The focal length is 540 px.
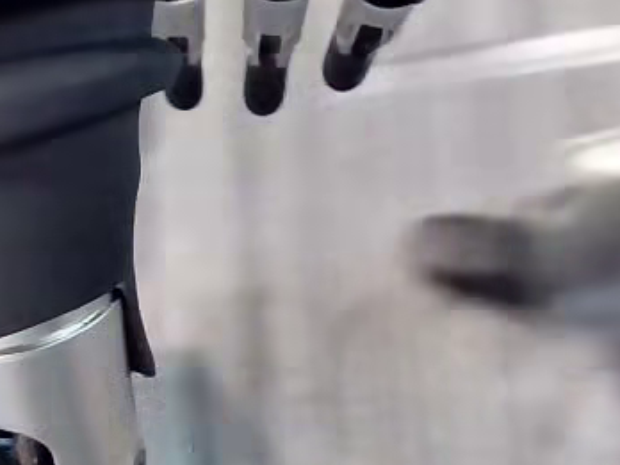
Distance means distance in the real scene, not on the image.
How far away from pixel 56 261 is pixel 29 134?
0.050ft

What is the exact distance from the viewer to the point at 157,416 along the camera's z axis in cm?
49.5

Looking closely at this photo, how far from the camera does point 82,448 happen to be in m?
0.066

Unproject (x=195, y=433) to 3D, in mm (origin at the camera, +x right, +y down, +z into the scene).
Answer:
(-106, 187, 485)

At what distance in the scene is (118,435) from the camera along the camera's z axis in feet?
0.232

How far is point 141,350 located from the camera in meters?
0.076

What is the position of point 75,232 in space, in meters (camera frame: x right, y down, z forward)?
(-0.026, 0.000, 0.057)

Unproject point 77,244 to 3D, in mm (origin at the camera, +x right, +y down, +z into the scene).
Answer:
(-26, 1, 57)

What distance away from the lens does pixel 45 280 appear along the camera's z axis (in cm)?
5.6

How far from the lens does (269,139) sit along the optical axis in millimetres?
519

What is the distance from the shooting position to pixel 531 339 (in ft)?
1.475

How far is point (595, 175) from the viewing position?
0.279m

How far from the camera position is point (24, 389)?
0.059m

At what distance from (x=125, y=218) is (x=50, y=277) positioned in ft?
0.039
